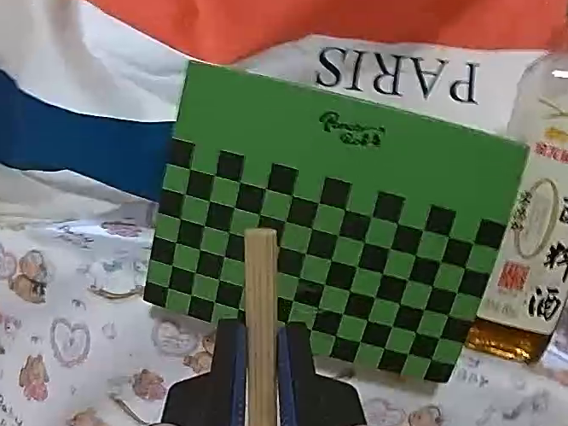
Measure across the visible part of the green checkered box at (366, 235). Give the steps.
Actual size ~ 17.0 cm
Edges: (163, 182), (491, 268)
Apparent size = sqrt((491 - 163)**2 + (268 - 182)**2) = 339 px
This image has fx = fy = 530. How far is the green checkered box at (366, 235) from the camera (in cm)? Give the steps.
Distance from the camera = focal length * actual size / apparent size = 530 * 17.0 / 339 = 26.6 cm
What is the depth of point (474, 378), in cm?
27.4
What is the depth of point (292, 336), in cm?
11.5
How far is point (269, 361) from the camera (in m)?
0.118
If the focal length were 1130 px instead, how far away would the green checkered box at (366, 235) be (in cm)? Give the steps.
Distance from the camera = focal length * actual size / apparent size = 1130 * 17.0 / 339 = 56.7 cm
